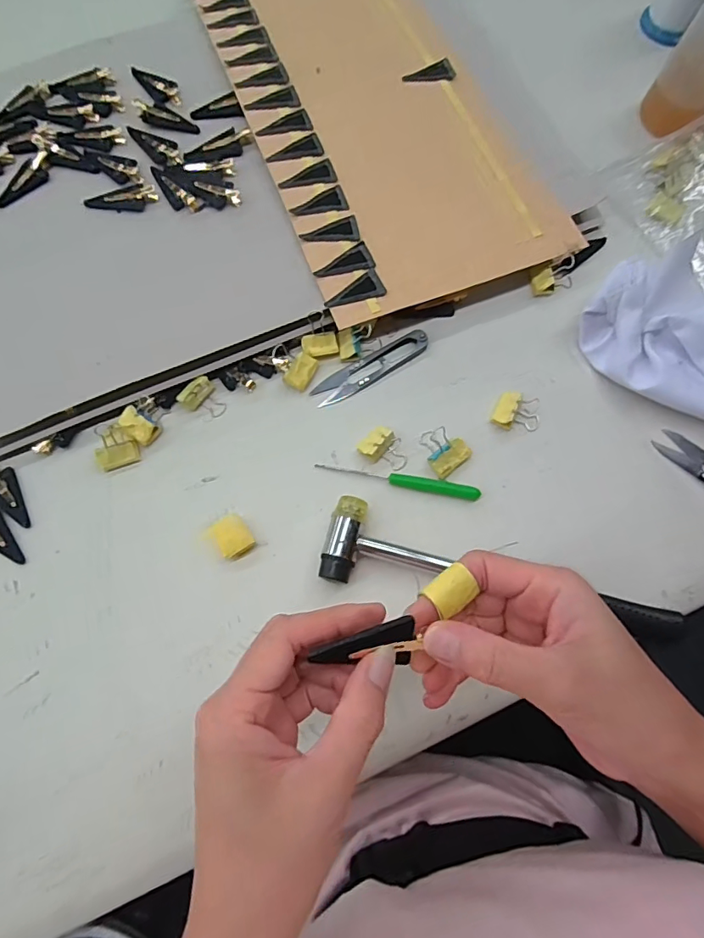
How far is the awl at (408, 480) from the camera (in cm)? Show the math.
Opposite edges: (314, 465), (481, 495)
Actual size ≈ 12.6 cm
Apparent size = √((481 - 314)² + (495 - 465)²) = 170 px
Focal length ≈ 490 px
Distance = focal length × actual size / apparent size = 490 × 12.6 / 170 = 36.3 cm
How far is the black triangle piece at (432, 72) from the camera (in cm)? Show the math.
Opposite edges: (403, 82), (450, 61)
Actual size ≈ 4.7 cm
Apparent size = √((450 - 403)² + (82 - 61)²) = 51 px
Distance = focal length × actual size / apparent size = 490 × 4.7 / 51 = 45.2 cm
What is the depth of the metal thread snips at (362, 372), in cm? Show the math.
Opposite edges: (311, 395), (424, 331)
Actual size ≈ 10.4 cm
Apparent size = √((424 - 311)² + (395 - 331)²) = 130 px
Distance = focal length × actual size / apparent size = 490 × 10.4 / 130 = 39.2 cm
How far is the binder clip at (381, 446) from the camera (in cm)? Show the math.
Opposite edges: (367, 434), (402, 469)
Actual size ≈ 3.7 cm
Apparent size = √((402 - 367)² + (469 - 434)²) = 49 px
Distance = focal length × actual size / apparent size = 490 × 3.7 / 49 = 37.0 cm
